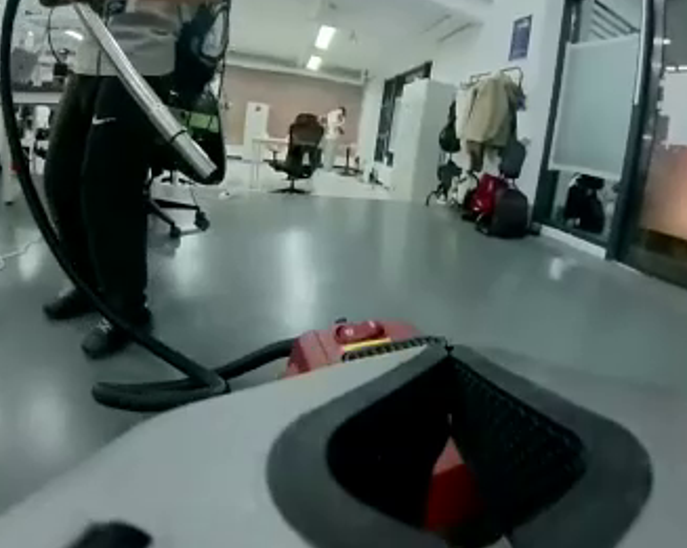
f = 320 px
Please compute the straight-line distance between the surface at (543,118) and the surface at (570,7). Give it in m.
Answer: ~1.30 m
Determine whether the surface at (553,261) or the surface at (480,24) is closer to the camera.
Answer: the surface at (553,261)
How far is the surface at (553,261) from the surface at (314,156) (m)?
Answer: ~3.38 m
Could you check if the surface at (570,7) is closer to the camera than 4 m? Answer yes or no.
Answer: yes
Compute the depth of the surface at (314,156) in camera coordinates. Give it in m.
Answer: ~4.24 m
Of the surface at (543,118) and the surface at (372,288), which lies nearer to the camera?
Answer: the surface at (372,288)
